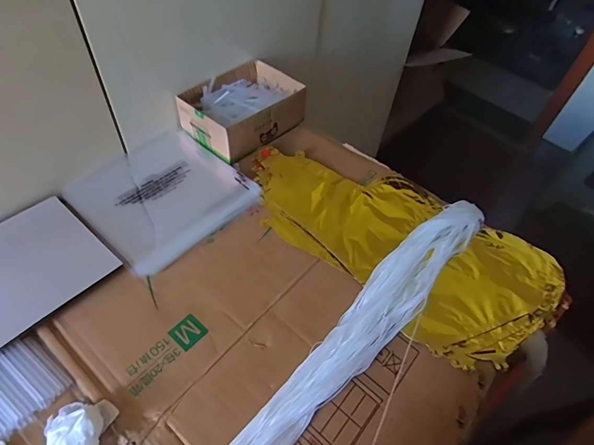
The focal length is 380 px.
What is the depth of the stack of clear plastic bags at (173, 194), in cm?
57.2
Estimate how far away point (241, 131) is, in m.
0.63
